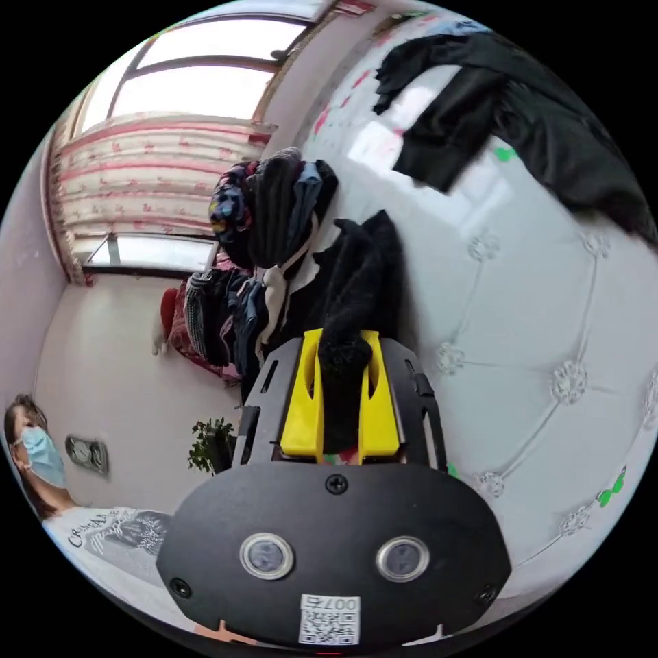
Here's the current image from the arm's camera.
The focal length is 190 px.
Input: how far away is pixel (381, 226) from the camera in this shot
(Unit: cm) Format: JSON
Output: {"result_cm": 28.9}
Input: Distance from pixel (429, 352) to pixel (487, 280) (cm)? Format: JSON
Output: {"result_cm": 11.4}
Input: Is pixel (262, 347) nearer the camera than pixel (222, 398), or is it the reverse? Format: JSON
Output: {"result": "pixel (262, 347)"}
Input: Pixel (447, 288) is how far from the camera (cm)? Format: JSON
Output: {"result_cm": 21.0}
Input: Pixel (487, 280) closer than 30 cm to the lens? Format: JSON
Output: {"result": true}
